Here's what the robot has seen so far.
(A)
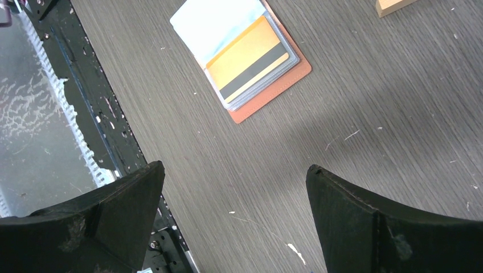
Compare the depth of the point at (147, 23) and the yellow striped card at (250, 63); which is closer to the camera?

the yellow striped card at (250, 63)

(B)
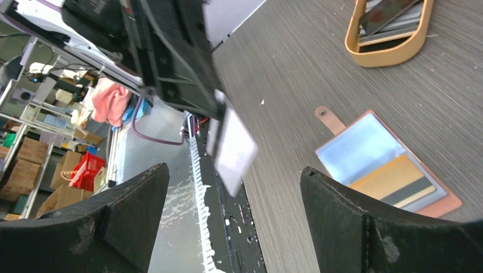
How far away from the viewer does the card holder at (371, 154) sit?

0.330 m

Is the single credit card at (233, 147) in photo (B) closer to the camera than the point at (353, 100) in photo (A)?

yes

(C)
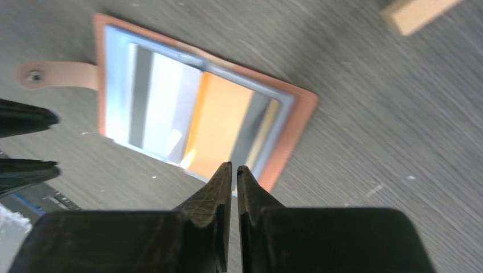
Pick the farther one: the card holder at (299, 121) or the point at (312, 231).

the card holder at (299, 121)

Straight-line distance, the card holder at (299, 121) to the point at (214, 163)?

0.072 m

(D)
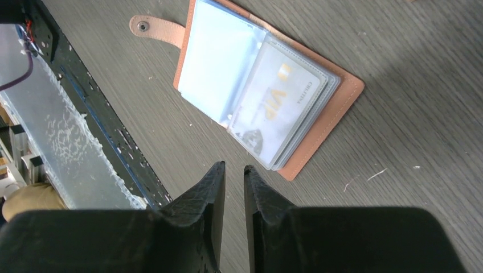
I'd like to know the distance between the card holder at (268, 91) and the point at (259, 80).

0.011 m

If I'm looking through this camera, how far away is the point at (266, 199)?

0.090 m

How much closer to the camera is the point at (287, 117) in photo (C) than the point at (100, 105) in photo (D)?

0.232 m

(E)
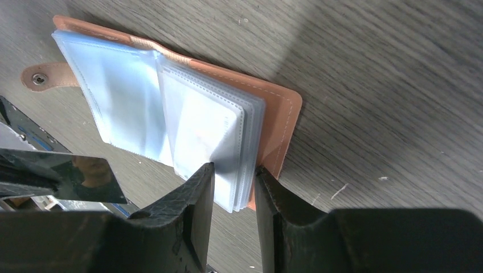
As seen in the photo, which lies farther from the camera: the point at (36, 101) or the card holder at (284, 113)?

the point at (36, 101)

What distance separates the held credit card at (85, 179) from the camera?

0.158 m

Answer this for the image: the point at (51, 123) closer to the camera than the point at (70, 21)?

no

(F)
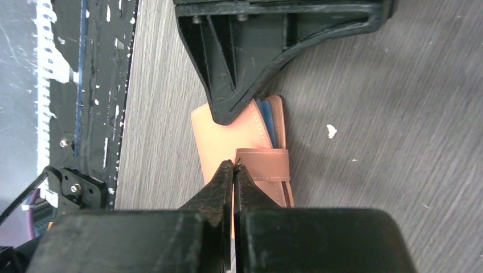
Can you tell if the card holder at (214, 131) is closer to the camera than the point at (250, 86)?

no

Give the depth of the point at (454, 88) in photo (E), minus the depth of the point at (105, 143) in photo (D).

-0.342 m

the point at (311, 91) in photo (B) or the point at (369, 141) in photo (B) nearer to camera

the point at (369, 141) in photo (B)

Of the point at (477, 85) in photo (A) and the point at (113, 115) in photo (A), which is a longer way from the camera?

the point at (113, 115) in photo (A)

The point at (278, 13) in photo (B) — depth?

0.623 m

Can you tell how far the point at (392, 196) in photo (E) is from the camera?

0.115 m

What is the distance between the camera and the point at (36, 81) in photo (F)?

0.281 m

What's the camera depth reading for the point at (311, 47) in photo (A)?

0.247 m

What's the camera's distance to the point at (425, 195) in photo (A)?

0.222 m

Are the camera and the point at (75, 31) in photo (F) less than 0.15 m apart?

no

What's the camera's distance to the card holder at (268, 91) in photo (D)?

0.190 m

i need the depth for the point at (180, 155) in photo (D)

0.311 m

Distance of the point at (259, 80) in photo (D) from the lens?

0.193 m

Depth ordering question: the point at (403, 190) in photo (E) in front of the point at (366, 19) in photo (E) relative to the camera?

no

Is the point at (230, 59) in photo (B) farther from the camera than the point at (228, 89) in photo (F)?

yes

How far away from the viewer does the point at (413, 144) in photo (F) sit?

0.165 m

